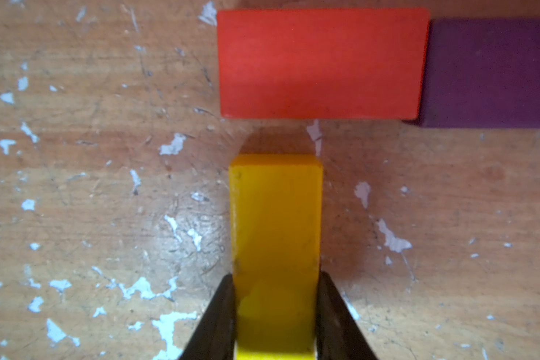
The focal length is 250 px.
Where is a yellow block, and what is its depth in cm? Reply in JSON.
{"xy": [274, 183], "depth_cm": 7.6}
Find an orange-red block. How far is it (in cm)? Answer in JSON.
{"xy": [335, 63], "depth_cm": 7.0}
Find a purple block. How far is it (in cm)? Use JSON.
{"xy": [513, 73], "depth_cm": 6.9}
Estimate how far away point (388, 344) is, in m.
0.105
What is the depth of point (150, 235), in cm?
9.8
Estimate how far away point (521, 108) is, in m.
0.071
